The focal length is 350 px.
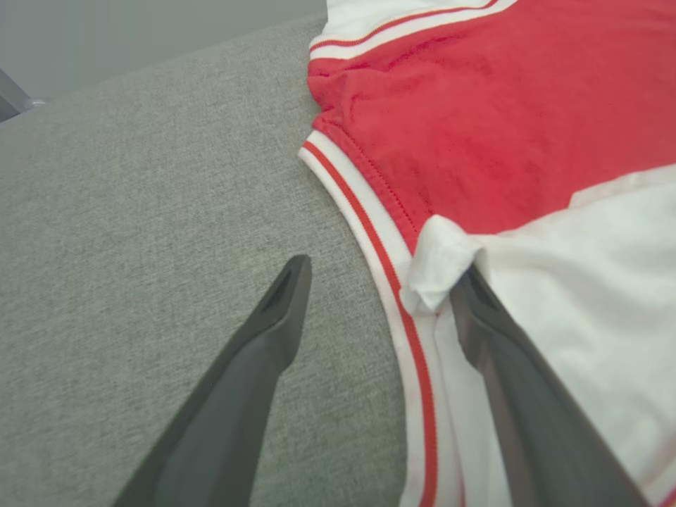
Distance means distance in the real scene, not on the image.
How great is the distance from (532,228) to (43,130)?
0.840ft

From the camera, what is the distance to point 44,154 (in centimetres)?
18.6

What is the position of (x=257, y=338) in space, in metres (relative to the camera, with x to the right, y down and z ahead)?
(-0.018, 0.019, 0.079)

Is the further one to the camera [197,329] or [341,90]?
[341,90]

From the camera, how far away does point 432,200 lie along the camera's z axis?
0.121 m

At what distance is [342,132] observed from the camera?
142 mm

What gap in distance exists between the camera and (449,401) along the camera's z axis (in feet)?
0.310

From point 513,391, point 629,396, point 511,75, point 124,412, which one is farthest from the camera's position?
point 511,75

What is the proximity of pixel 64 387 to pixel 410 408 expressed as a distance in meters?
0.114

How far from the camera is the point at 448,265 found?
0.095 meters

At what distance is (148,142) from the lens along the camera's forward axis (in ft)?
0.564

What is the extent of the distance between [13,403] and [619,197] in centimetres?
21.6

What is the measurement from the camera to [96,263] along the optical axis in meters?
0.141

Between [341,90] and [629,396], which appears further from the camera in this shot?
[341,90]

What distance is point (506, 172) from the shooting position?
0.122 meters

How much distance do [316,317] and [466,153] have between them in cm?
8.2

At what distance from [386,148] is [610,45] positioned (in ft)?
0.401

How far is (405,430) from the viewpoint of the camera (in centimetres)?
9.5

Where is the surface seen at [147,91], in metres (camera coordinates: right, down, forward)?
(-0.107, -0.091, 0.196)

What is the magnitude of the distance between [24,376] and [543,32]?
10.19 inches

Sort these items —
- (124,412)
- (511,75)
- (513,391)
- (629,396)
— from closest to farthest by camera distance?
(513,391)
(629,396)
(124,412)
(511,75)

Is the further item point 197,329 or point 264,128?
point 264,128

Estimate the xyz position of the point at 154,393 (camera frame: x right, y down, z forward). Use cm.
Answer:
(-5.8, 4.4, 11.3)
